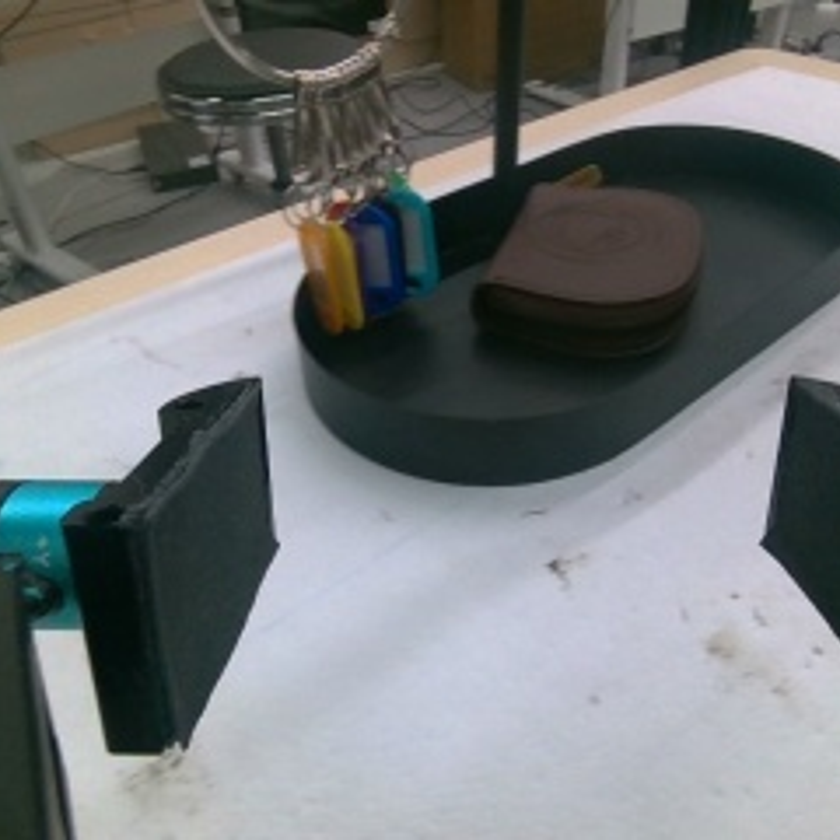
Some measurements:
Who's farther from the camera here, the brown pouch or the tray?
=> brown pouch
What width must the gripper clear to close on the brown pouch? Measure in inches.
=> 3.4
